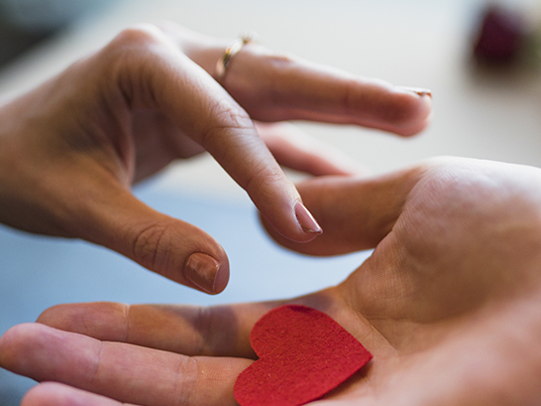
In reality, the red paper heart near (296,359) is 28mm wide.
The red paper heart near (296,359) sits 234mm from the camera.
